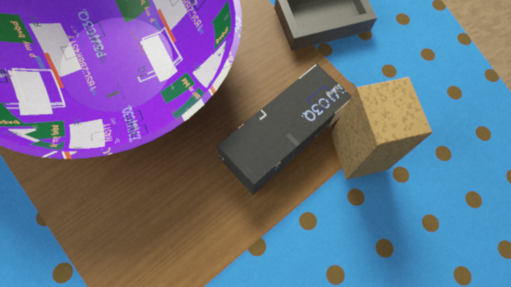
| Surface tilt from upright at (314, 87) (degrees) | 90 |
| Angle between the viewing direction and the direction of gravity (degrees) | 20 |
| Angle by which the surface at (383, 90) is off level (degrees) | 0 |
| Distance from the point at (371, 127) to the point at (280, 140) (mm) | 82 |
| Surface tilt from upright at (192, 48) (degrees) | 48 |
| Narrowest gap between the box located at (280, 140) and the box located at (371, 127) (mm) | 6 |
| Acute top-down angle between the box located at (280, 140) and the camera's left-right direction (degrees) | 42 |
